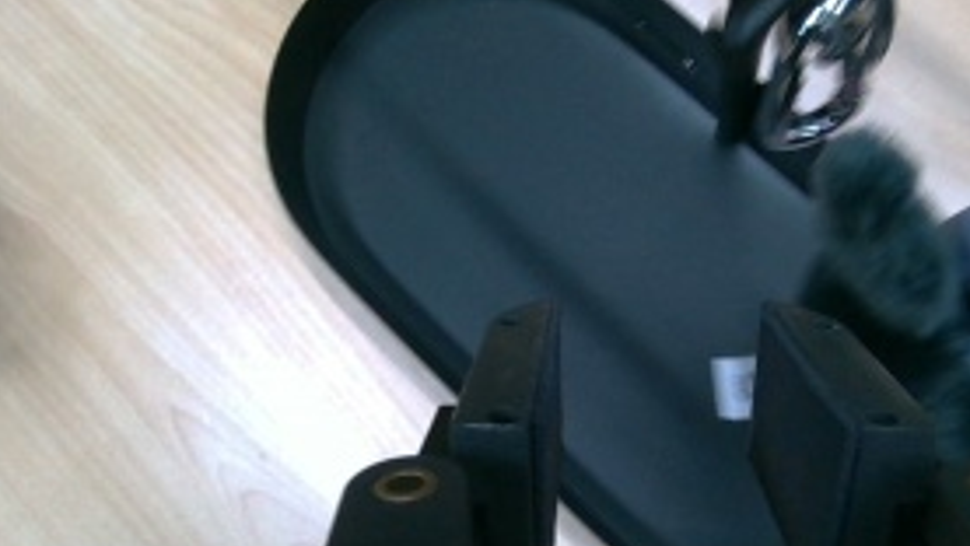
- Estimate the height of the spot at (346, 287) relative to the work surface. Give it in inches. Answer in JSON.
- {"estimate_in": 0.0}
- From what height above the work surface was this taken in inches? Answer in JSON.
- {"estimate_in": 11.3}
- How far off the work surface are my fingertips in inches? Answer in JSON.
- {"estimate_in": 6.9}
